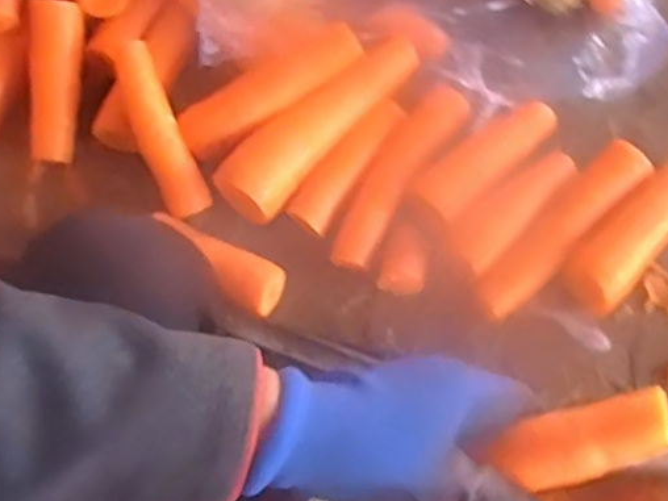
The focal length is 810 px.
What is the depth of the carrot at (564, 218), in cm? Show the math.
Opposite edges: (637, 148), (484, 309)
Actual size ≈ 16.1 cm
Size in the image = √((637 - 484)² + (309 - 148)²) = 222 px
Distance from the camera = focal length × actual size / size in the image = 810 × 16.1 / 222 = 58.7 cm
